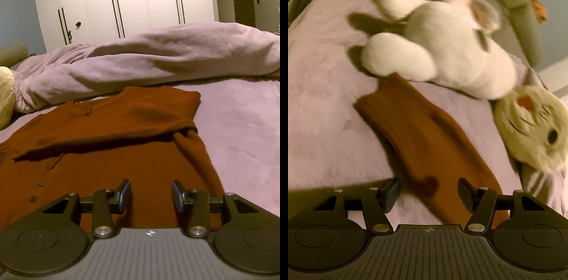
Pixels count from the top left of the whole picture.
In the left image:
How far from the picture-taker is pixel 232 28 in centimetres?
32.7

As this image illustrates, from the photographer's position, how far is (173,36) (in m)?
0.368

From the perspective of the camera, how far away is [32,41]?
1.637 m

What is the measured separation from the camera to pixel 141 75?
0.408m

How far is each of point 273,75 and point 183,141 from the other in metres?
0.457

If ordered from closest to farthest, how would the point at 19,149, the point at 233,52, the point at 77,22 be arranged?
1. the point at 19,149
2. the point at 233,52
3. the point at 77,22

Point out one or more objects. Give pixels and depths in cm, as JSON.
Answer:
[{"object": "bunched lilac duvet", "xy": [159, 62], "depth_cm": 39.2}]

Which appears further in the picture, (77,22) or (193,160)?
(77,22)

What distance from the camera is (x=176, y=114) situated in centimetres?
24.4

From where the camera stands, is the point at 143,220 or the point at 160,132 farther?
the point at 160,132

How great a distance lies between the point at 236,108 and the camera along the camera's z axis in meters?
0.270

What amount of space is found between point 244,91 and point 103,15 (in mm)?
2167

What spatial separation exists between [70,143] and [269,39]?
623 mm

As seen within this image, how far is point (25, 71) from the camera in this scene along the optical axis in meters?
0.730

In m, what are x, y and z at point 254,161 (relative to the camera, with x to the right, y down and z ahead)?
(0.147, 0.027, 0.167)

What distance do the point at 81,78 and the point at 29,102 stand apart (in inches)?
10.70

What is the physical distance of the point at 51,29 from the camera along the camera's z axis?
5.688 feet

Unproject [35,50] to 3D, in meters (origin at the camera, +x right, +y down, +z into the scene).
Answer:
(-1.587, -1.342, 1.739)
